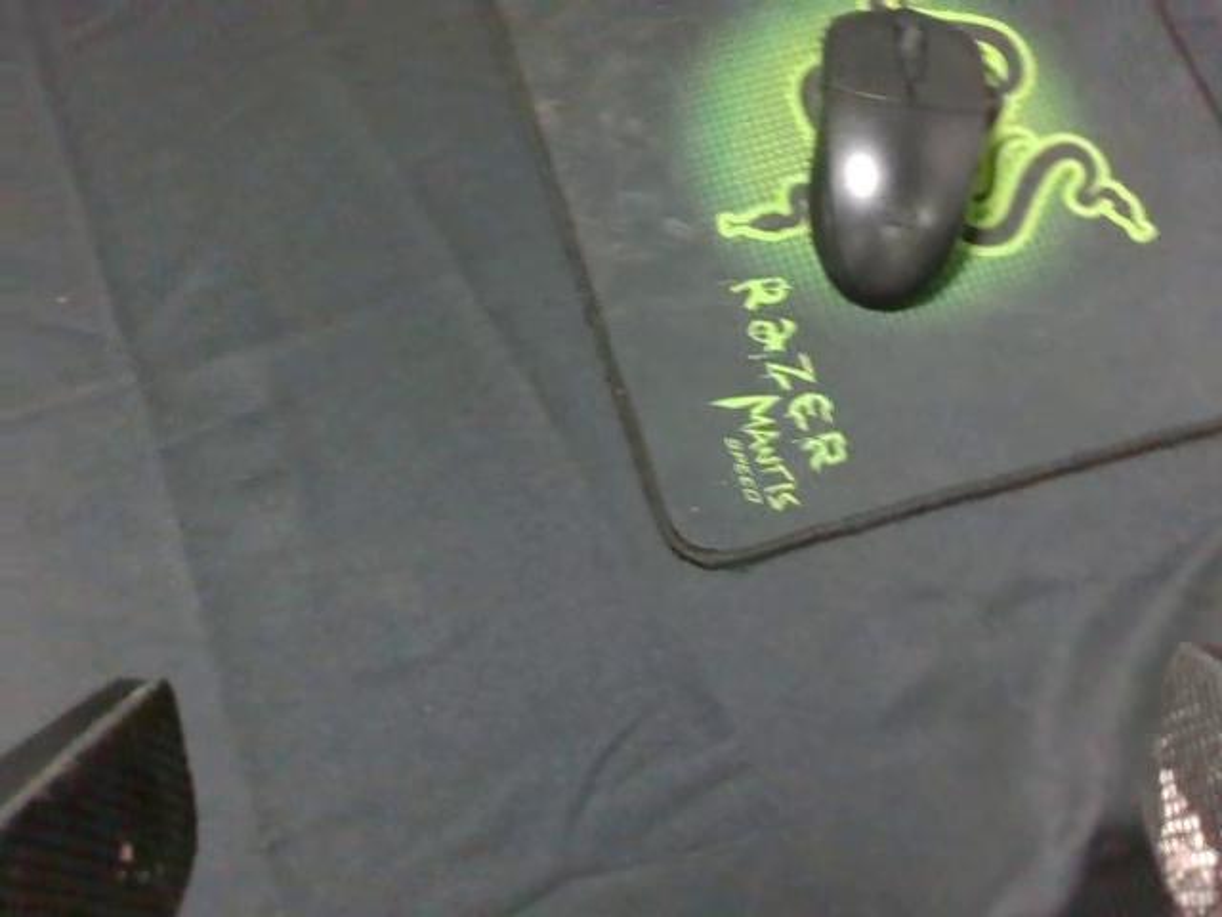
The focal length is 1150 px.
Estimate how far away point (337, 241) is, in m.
0.402
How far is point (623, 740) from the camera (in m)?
0.352
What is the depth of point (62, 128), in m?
0.412
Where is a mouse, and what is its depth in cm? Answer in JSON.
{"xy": [909, 104], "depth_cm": 38.4}
